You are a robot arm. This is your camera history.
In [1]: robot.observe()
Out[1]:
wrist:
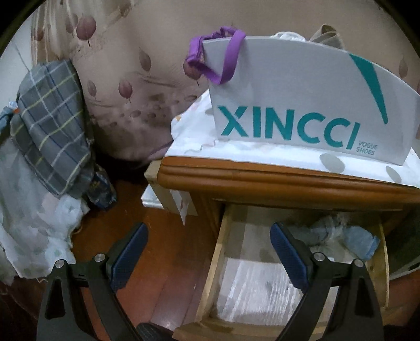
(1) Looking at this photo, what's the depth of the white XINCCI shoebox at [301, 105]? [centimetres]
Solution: Roughly 12.5 cm.
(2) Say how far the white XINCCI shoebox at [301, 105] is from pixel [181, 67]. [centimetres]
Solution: Approximately 43.2 cm.
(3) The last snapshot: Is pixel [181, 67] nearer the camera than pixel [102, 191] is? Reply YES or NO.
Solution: YES
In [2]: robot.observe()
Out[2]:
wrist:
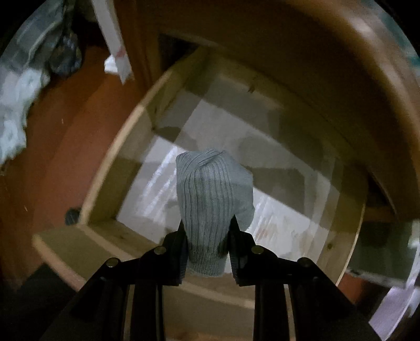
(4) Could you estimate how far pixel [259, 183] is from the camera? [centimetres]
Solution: Roughly 23.7 cm from the viewpoint.
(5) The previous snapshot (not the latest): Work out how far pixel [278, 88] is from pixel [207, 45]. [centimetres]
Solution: roughly 7.6 cm
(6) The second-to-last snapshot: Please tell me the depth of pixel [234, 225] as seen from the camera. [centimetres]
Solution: Estimated at 34.0 cm.
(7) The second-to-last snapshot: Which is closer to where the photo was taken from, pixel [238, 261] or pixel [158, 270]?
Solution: Pixel [238, 261] is nearer.
